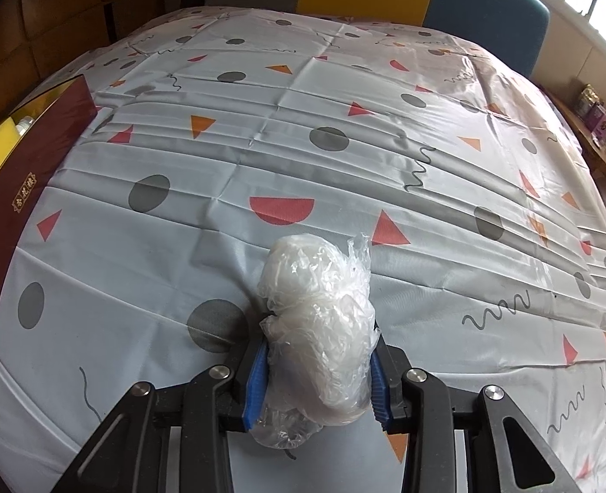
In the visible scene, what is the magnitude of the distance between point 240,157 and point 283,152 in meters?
0.030

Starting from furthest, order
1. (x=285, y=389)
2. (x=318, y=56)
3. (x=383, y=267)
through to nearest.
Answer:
(x=318, y=56) > (x=383, y=267) > (x=285, y=389)

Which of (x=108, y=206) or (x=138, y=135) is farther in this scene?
(x=138, y=135)

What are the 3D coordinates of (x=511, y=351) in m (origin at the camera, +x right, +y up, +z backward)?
(0.129, -0.065, -0.120)

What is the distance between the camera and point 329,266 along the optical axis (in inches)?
3.96

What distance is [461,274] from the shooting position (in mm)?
145

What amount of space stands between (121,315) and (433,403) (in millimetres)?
142

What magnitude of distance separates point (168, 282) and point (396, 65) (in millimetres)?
401

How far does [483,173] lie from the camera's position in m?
0.199

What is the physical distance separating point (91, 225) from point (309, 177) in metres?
0.151

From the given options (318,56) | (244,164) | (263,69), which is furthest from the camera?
(318,56)

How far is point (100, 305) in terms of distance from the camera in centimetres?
11.2

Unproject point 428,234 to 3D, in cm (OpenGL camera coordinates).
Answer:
(8.0, 0.8, -15.8)

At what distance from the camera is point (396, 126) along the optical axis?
0.215 meters

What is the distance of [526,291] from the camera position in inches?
5.59

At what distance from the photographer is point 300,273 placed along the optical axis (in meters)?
0.098

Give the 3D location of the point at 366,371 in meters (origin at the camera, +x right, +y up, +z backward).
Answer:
(0.022, -0.044, -0.085)

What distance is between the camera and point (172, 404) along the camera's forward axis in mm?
65

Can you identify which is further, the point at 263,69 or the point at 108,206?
the point at 263,69

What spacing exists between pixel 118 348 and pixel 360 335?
11.6cm

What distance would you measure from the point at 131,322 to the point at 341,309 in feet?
0.342

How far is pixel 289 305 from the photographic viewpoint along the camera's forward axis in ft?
0.311

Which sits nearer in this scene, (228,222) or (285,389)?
(285,389)
